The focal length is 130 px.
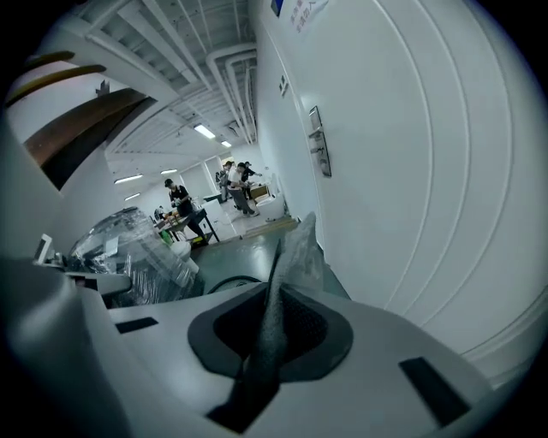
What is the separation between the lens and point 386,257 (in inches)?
14.42

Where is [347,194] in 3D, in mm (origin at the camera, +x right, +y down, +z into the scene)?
(311, -112, 517)

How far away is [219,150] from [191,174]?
1.378 m

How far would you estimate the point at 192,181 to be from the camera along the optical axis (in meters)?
4.243

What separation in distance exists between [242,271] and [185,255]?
709mm

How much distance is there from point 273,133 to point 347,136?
1573mm

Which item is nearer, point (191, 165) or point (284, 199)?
point (284, 199)

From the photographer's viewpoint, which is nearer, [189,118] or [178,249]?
[178,249]

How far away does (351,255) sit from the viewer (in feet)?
2.061

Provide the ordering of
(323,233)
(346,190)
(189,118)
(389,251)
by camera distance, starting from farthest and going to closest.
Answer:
(189,118), (323,233), (346,190), (389,251)

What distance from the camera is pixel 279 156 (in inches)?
70.17

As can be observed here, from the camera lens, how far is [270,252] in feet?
4.926

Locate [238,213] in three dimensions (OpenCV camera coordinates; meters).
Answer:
(-1.214, -0.219, 4.118)

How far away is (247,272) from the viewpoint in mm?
1302

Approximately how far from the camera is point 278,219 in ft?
9.423

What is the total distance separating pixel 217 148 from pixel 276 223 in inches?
143.28

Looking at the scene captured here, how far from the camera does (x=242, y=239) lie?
200.1cm

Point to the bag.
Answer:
[289,256]
